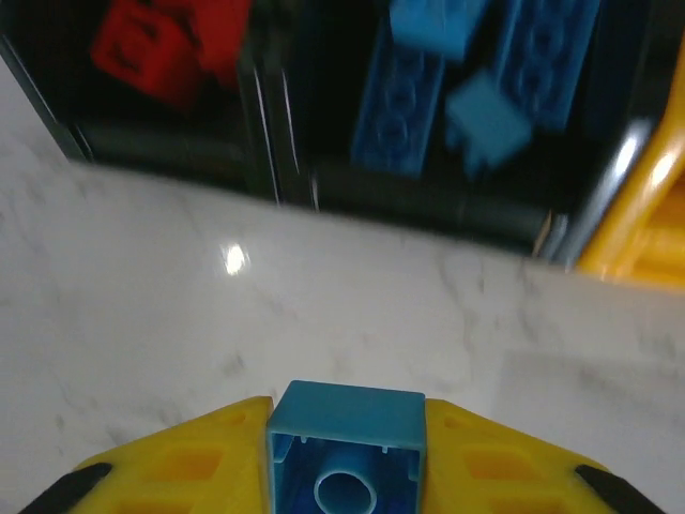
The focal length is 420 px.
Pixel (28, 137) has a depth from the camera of 10 inches.
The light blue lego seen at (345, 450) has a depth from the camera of 3 inches.
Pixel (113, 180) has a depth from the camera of 10 inches.
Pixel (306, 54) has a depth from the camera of 6 inches.
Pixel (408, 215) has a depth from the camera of 7 inches.
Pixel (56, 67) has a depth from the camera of 7 inches.
